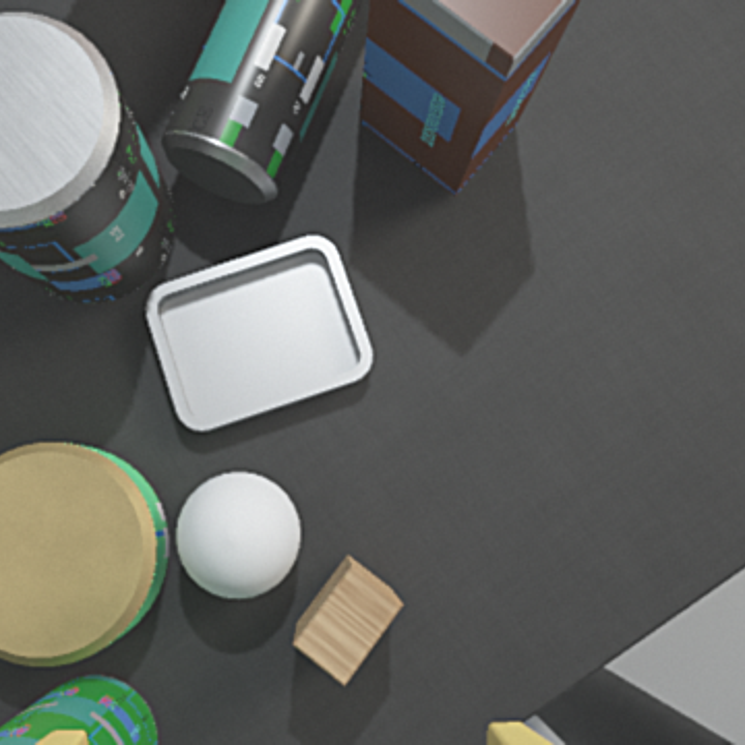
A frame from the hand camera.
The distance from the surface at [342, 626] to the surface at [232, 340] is 13.0 cm.
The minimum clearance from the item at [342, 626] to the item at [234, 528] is 1.6 cm.
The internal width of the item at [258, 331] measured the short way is 5.6 cm.
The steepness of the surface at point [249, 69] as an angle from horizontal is 4°.
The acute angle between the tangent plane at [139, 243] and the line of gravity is 0°.
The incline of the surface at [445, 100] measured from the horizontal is 90°.
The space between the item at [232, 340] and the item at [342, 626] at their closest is 6.7 cm.
